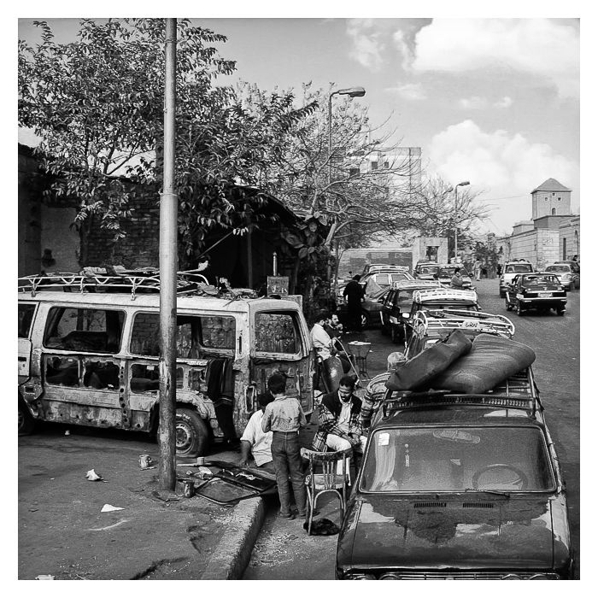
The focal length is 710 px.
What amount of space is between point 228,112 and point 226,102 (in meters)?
0.54

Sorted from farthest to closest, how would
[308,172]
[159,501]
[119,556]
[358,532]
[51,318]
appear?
[308,172] → [51,318] → [159,501] → [119,556] → [358,532]

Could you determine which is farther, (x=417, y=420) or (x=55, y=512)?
(x=55, y=512)

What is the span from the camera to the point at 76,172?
12.2 metres

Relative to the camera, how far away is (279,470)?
701 cm

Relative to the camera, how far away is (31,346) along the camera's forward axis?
9.38 meters

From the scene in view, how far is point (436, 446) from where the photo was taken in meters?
5.25

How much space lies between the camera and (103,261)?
1391 centimetres

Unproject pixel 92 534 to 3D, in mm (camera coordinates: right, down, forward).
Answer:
(-1749, 1995, 6059)

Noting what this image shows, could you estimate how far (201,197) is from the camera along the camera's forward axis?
12.4 meters

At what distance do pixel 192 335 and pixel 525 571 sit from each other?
6.40 m

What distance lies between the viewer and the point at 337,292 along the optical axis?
28547 mm

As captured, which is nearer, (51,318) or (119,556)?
(119,556)

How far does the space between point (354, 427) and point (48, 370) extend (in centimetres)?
446

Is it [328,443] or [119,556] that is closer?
[119,556]

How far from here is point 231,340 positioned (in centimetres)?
1295

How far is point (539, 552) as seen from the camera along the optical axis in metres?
4.32

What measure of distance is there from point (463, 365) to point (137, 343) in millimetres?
5206

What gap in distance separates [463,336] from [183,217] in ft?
23.7

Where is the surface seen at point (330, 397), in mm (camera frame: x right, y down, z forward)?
(354, 1122, 8125)

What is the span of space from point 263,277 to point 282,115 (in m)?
7.03

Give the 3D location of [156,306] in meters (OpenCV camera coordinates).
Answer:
(-1.79, 0.09, 8.99)

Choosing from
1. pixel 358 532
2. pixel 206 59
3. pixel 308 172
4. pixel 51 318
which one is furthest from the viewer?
pixel 308 172
